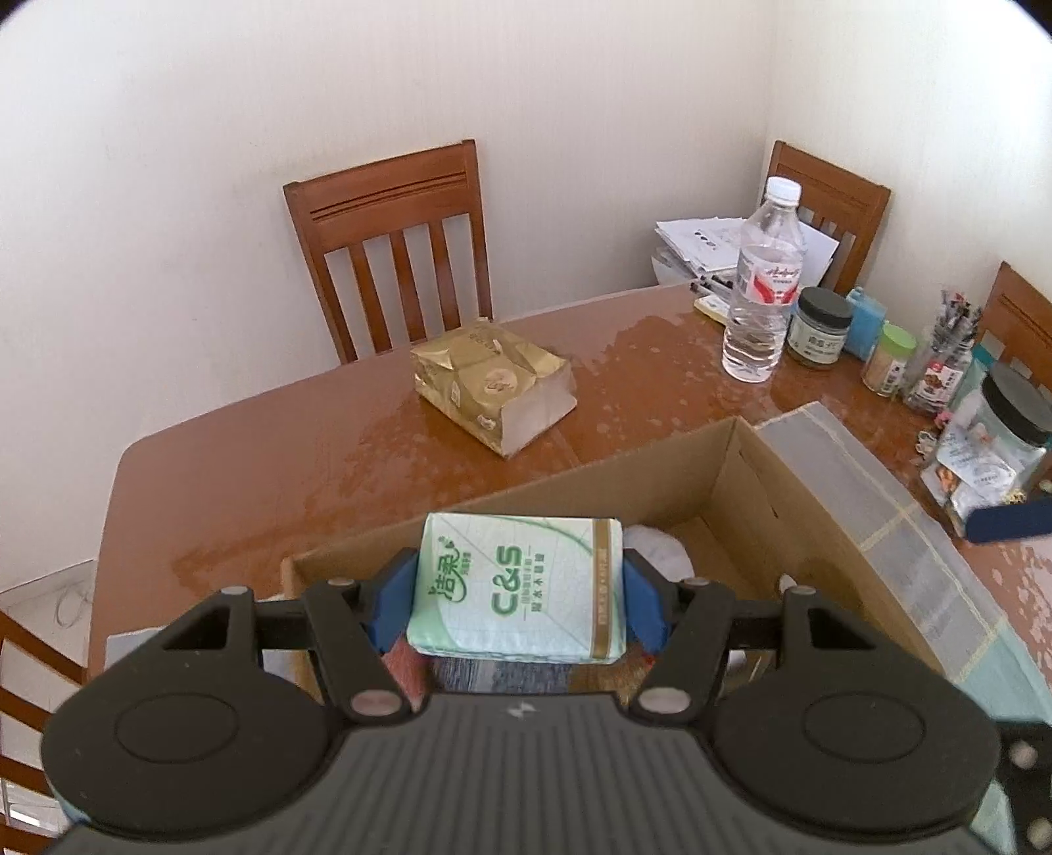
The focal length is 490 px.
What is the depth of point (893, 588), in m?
0.30
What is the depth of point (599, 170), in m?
1.00
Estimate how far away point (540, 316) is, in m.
0.58
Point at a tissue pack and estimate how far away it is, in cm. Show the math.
Position in the image: (517, 596)
Edge pixels: (516, 662), (522, 516)
Size in pixels = sqrt((522 - 516)**2 + (662 - 516)**2) = 146 px
True size ~ 4.1 cm
Depth = focal length * true size / size in pixels = 490 * 4.1 / 146 = 13.8 cm
